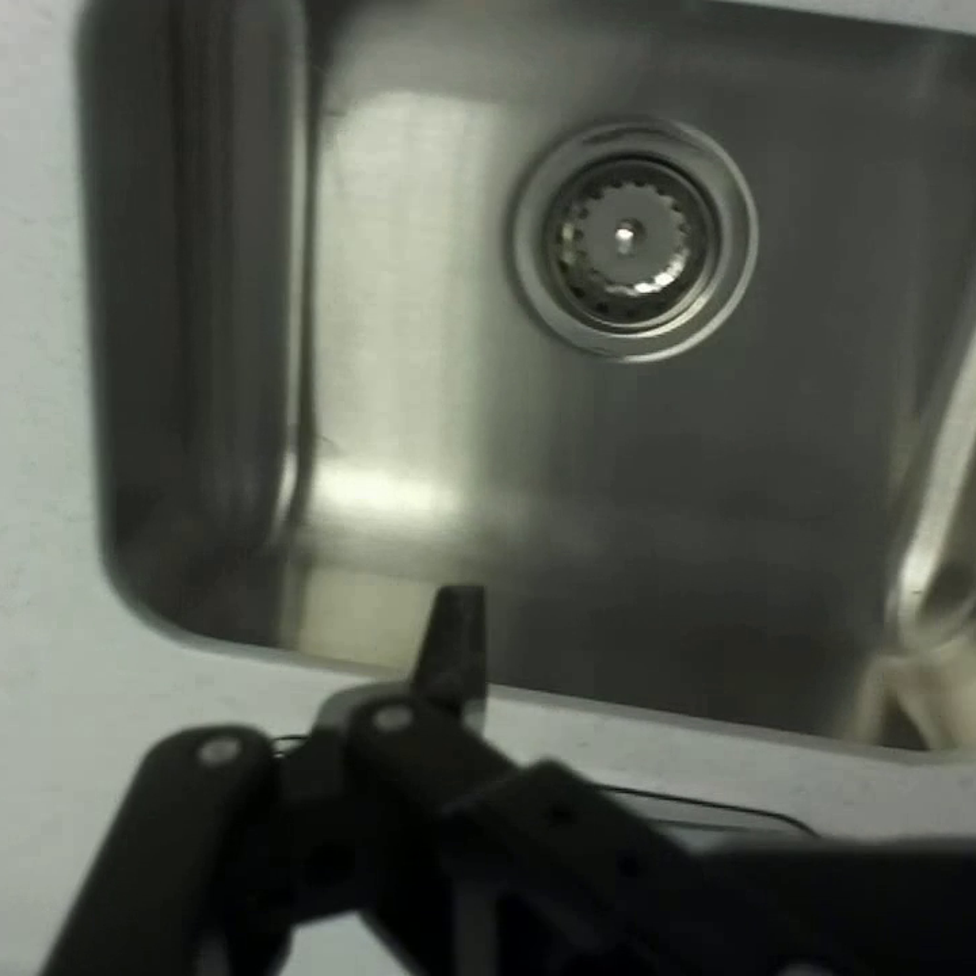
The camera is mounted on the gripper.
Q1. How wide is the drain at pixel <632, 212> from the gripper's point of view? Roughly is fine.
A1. Approx. 12 centimeters.

